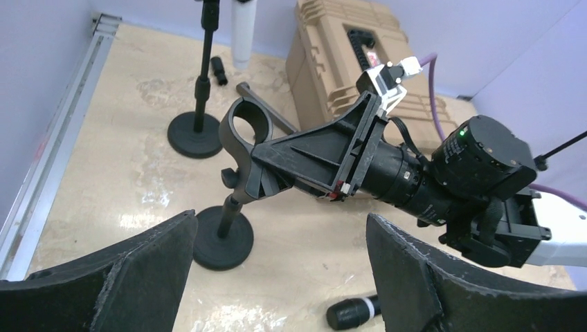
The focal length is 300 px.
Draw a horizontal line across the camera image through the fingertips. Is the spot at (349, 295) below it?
Yes.
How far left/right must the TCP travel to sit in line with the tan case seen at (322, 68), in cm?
Approximately 5.4 cm to the right.
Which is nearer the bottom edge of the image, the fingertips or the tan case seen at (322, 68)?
The fingertips are nearer the bottom of the image than the tan case seen at (322, 68).
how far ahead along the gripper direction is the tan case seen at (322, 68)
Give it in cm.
About 41.1 cm, forward only.
